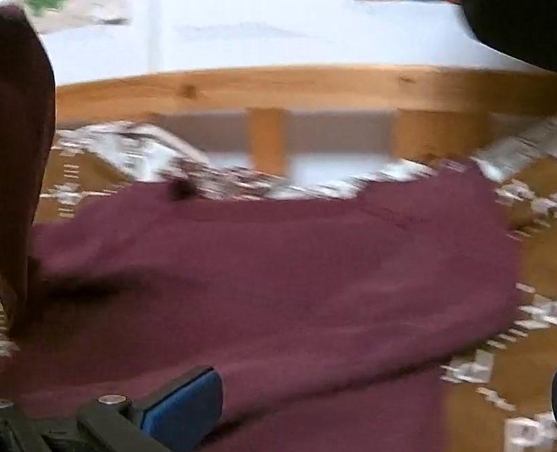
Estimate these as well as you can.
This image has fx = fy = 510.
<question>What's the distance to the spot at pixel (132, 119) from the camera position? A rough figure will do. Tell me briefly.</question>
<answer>Maybe 71 cm.</answer>
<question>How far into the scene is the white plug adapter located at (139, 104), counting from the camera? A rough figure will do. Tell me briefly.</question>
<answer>The camera can't see the white plug adapter from here.</answer>
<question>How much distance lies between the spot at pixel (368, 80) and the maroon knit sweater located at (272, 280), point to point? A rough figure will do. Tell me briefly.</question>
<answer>Straight line: 31 cm.</answer>
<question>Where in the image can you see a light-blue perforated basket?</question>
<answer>I can't see the light-blue perforated basket here.</answer>
